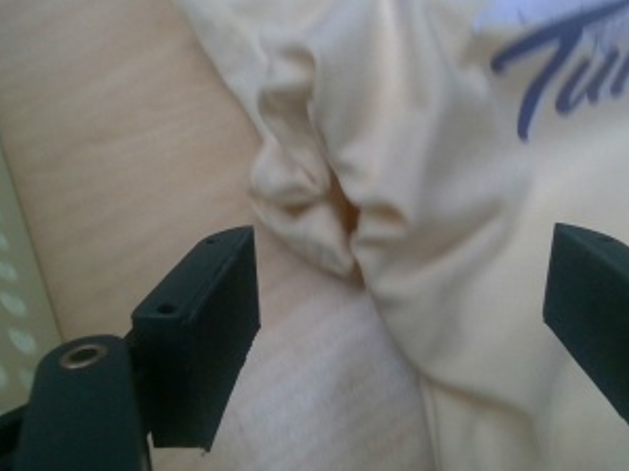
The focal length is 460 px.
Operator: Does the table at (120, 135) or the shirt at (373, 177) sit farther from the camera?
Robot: table
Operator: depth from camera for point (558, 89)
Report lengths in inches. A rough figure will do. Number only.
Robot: 6
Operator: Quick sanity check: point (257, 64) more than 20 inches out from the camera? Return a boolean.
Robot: False
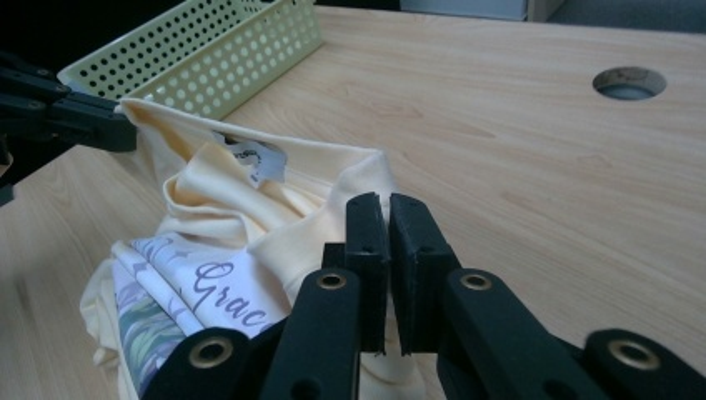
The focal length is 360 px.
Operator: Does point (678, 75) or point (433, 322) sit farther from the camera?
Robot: point (678, 75)
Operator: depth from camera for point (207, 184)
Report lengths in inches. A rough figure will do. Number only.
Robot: 8
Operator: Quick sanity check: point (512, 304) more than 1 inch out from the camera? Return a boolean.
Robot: True
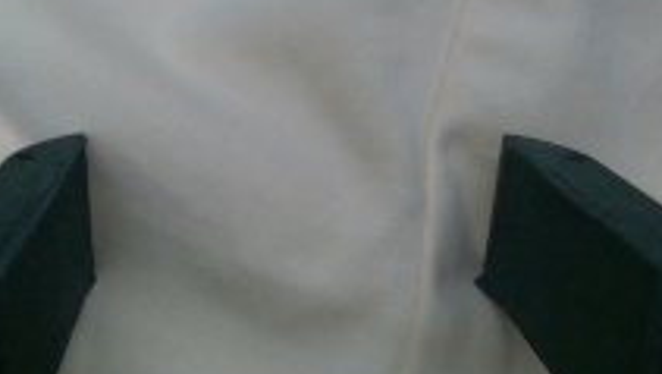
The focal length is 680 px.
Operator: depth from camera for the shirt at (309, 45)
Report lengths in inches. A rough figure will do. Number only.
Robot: 4
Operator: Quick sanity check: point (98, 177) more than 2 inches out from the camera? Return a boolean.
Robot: True
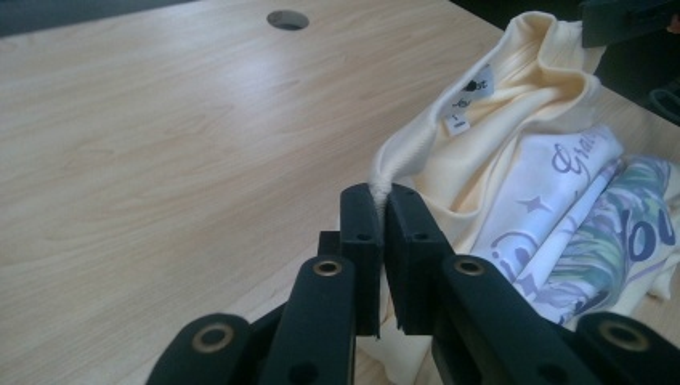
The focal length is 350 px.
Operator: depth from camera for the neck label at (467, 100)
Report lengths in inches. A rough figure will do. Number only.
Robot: 7
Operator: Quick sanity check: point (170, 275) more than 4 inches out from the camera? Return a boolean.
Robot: True
